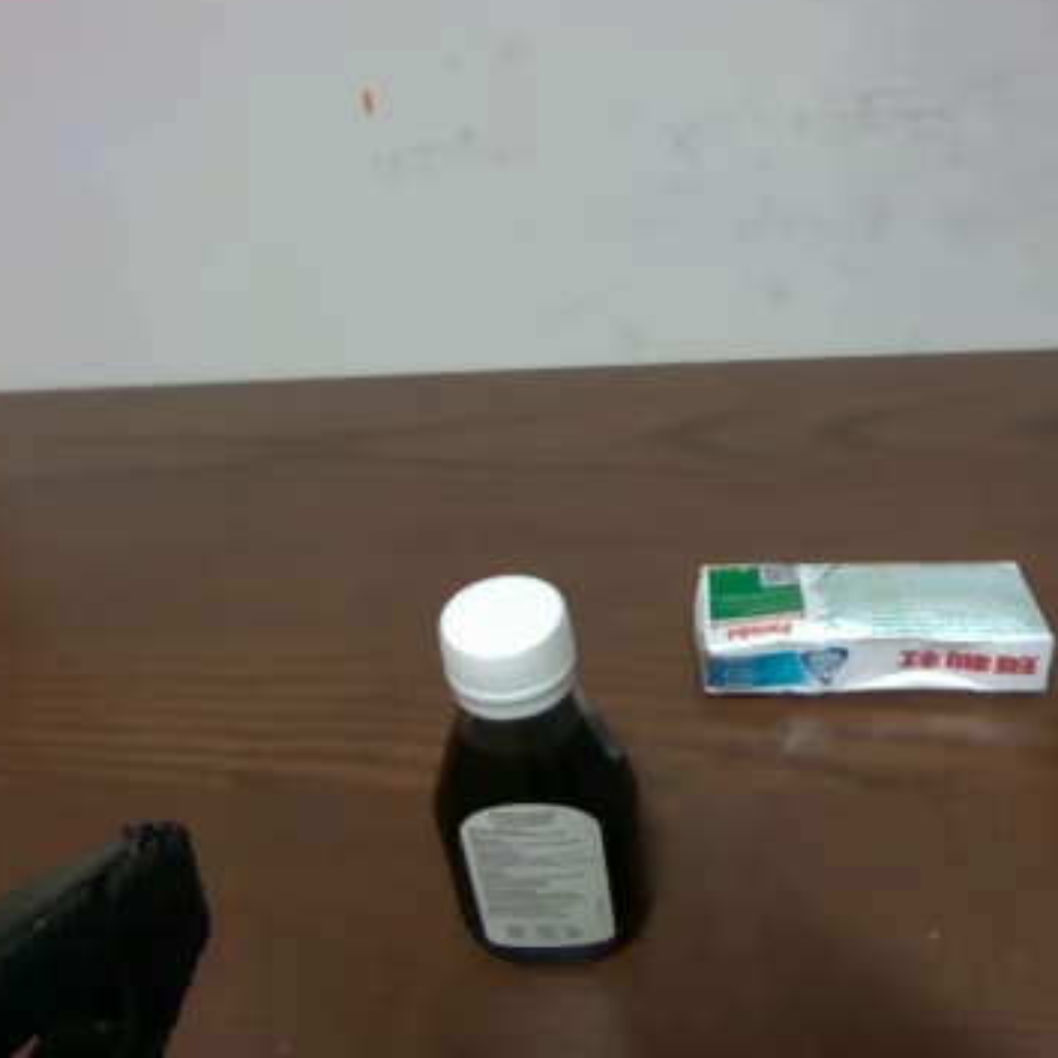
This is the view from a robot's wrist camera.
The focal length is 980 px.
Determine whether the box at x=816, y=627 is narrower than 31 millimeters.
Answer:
no
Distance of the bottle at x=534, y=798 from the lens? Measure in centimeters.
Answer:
23.3 centimeters
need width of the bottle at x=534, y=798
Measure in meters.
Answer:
0.047 meters
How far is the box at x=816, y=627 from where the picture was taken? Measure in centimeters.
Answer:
33.5 centimeters
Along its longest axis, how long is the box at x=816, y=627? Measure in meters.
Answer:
0.119 meters
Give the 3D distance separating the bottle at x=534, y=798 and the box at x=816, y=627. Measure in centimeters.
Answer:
13.6 centimeters
